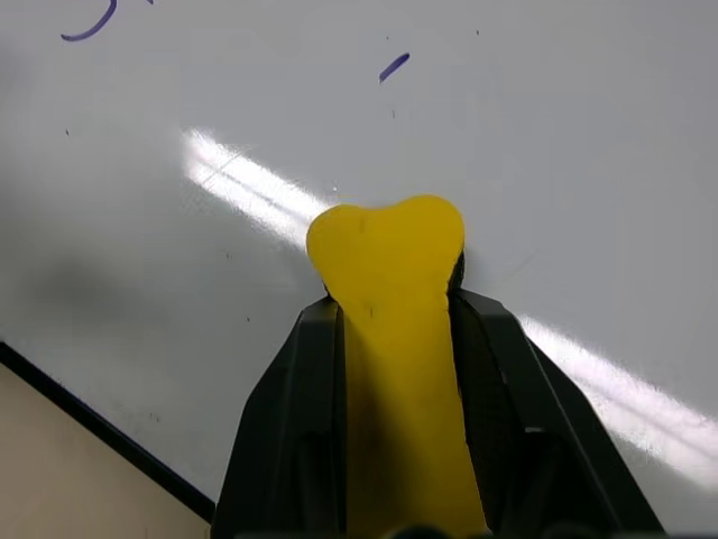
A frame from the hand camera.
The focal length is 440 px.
Operator: Estimate the camera's range to the surface at column 330, row 264.
1: 15.0 cm
2: 9.5 cm
Robot: 2
Operator: Estimate the camera's range to the soft yellow eraser located at column 393, row 327.
1: 17.3 cm
2: 4.7 cm
3: 9.0 cm
4: 2.4 cm
Robot: 3
Operator: Estimate the camera's range to the surface at column 424, row 53.
1: 12.3 cm
2: 32.4 cm
3: 7.6 cm
4: 20.0 cm
Robot: 1
